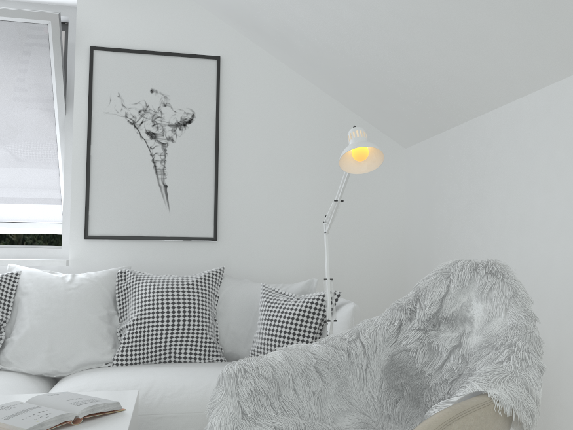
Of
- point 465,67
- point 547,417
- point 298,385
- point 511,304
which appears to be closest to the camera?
point 511,304

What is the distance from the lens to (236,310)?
2836 mm

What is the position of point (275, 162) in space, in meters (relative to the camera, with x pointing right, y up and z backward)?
(-0.07, 0.31, -3.43)

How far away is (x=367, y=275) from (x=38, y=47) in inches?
88.8

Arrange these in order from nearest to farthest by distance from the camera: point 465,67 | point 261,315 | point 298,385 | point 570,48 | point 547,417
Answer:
1. point 298,385
2. point 570,48
3. point 547,417
4. point 465,67
5. point 261,315

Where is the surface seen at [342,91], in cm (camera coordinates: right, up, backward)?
(32, 71, -335)

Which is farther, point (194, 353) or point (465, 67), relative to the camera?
point (194, 353)

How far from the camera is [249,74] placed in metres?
3.43

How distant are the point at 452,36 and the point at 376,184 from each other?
1.37 meters

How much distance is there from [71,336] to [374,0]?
1.94 metres

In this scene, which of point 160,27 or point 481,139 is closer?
point 481,139

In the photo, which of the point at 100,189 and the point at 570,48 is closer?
the point at 570,48

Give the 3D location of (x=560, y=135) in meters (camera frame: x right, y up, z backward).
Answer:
(1.01, 0.29, -2.12)

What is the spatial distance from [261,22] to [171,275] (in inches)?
56.3

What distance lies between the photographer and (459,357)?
1.60 metres

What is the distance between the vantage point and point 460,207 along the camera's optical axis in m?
2.87

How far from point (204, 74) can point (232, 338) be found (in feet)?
5.03

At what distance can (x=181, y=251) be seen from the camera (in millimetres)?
3295

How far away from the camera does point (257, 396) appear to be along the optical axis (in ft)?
5.13

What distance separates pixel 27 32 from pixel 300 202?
1.76 metres

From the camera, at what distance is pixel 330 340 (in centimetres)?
176

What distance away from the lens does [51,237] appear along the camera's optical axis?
731 centimetres

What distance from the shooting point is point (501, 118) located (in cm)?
251
